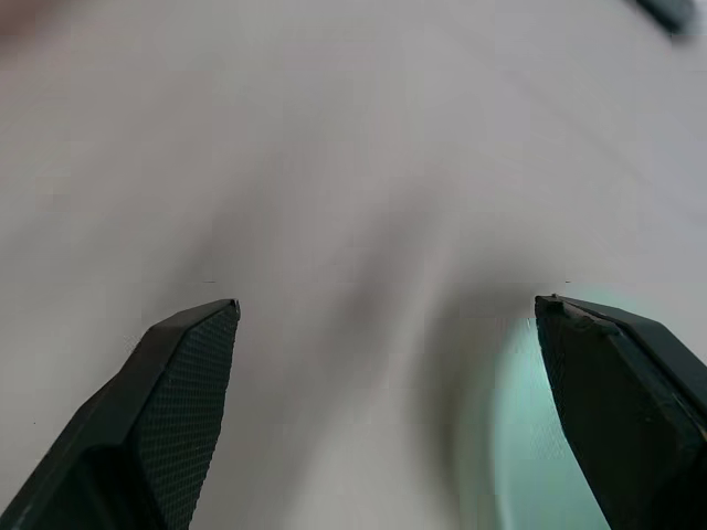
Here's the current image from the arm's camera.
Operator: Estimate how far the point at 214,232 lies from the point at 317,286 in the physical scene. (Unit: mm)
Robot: Roughly 50 mm in a straight line.
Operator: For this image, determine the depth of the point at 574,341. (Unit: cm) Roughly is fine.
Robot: Roughly 8 cm.
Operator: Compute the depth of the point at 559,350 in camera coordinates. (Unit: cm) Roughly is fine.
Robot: 9 cm or so.
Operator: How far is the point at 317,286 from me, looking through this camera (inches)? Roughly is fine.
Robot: About 8 in.
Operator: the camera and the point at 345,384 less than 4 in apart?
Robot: no
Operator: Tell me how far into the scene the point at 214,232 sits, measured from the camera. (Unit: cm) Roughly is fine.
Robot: 18 cm.
